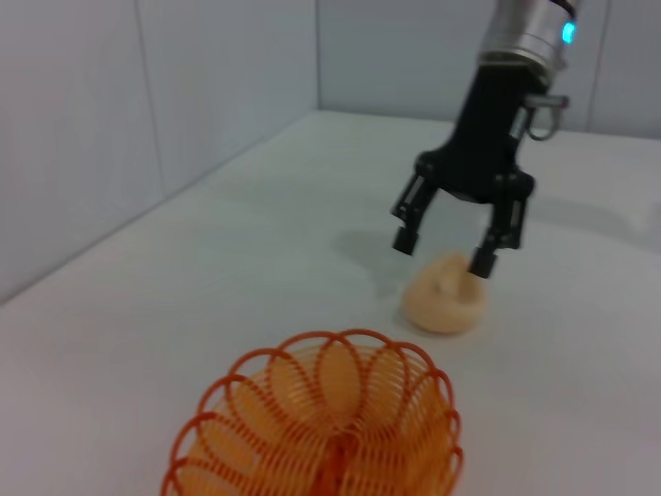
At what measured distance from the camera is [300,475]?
33.5 cm

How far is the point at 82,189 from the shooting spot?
21.55 inches

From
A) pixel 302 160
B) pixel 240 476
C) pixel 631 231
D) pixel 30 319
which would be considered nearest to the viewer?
pixel 240 476

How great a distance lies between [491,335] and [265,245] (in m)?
0.22

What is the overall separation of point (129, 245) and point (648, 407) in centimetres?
43.5

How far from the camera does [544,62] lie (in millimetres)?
405

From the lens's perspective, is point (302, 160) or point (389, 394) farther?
point (302, 160)

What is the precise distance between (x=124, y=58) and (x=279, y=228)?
20.5 centimetres

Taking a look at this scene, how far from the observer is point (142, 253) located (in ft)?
1.86

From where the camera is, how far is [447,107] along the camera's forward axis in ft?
2.91

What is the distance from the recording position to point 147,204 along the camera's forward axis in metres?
0.63

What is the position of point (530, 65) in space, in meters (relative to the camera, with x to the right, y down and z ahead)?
(0.131, -0.118, 0.403)

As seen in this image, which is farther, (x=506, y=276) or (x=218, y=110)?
(x=218, y=110)

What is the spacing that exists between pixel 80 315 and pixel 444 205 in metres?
0.36

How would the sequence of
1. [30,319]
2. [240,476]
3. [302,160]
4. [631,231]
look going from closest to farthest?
[240,476]
[30,319]
[631,231]
[302,160]

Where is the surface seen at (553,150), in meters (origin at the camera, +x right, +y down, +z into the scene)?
(0.284, -0.124, 0.784)

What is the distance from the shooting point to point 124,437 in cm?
37.2

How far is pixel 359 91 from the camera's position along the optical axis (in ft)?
3.01

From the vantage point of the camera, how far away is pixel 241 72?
73.8cm

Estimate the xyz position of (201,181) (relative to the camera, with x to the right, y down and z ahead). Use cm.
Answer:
(-13.8, -7.9, 71.2)

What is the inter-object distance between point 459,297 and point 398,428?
0.374 feet

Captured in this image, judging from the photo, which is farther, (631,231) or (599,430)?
(631,231)

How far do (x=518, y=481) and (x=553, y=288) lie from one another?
0.676 ft
